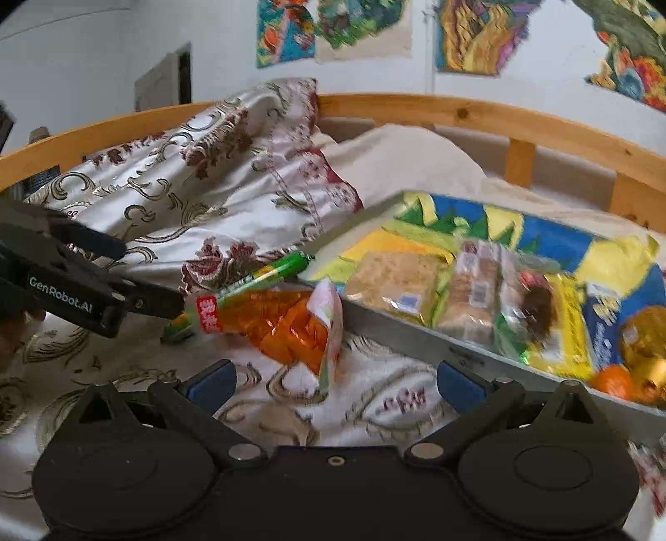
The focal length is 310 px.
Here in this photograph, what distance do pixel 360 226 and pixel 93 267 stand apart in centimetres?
30.1

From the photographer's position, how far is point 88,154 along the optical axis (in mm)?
376

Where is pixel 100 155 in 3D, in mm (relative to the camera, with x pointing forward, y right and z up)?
(347, -368, 206)

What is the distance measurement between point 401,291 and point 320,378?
96 mm

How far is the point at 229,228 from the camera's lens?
32.5 centimetres

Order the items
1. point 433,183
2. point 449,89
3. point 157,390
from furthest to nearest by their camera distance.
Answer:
point 449,89
point 433,183
point 157,390

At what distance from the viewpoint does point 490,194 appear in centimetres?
39.1

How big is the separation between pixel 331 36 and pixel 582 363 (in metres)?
0.782

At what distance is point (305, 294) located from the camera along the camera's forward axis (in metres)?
0.227

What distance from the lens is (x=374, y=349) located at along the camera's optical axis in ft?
0.751

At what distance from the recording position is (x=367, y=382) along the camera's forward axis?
0.206 meters

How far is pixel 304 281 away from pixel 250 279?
0.044 meters

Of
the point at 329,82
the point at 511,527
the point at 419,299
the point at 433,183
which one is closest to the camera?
the point at 511,527

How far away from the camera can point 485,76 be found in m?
0.420

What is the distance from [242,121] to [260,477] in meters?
0.493

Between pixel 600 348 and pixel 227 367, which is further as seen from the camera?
pixel 600 348

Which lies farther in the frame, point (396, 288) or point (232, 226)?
point (232, 226)

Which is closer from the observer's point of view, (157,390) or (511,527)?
(511,527)

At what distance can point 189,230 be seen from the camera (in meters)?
0.296

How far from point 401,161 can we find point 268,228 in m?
0.238

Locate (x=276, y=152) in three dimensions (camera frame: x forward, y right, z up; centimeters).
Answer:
(46.4, -9.8, 21.9)

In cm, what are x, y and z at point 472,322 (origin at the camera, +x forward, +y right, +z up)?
(19.7, 9.2, -2.3)

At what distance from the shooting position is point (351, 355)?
22.7 centimetres
